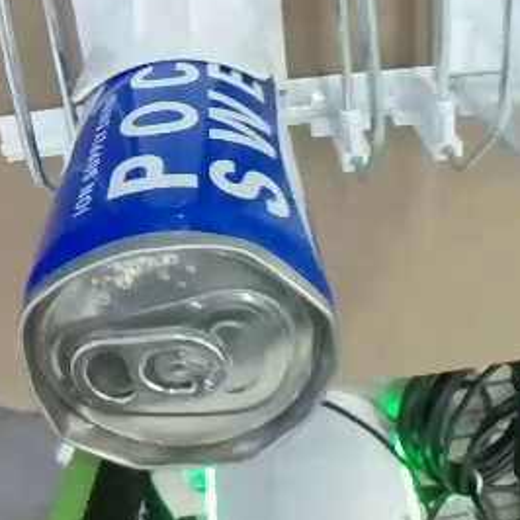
Query: width of the blue Pocari Sweat can? Reply in plain English.
Result: The blue Pocari Sweat can: about 46 mm.
